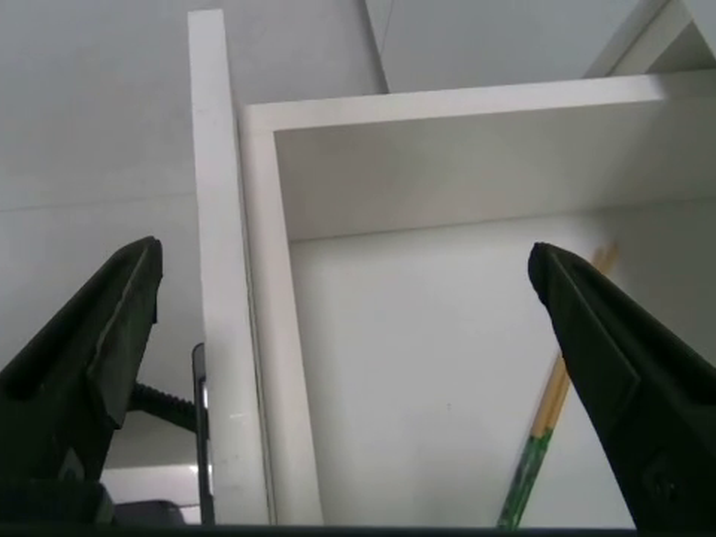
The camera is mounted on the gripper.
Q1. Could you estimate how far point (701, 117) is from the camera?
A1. Around 314 millimeters.

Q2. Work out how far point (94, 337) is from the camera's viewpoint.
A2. 85 millimeters, roughly.

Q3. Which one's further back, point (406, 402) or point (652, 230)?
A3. Point (652, 230) is deeper.

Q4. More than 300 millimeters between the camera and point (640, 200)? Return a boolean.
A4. true

